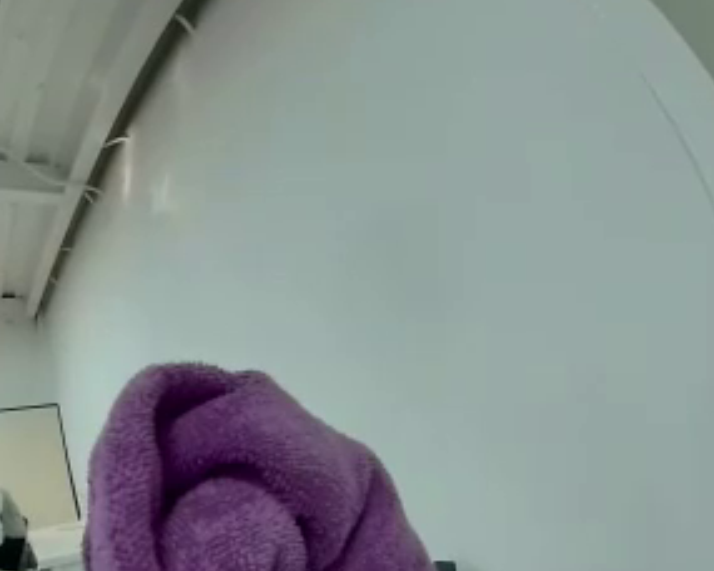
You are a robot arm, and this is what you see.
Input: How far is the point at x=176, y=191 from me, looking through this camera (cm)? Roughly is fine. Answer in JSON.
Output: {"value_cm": 130}
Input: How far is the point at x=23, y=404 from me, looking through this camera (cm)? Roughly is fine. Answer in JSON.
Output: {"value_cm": 243}
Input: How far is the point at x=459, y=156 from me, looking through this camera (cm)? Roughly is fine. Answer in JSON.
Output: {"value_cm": 69}
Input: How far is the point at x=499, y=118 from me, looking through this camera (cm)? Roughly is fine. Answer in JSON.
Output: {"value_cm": 65}
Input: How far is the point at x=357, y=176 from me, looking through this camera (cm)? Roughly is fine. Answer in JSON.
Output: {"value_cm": 82}
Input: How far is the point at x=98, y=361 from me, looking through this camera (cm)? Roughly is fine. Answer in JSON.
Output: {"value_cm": 181}
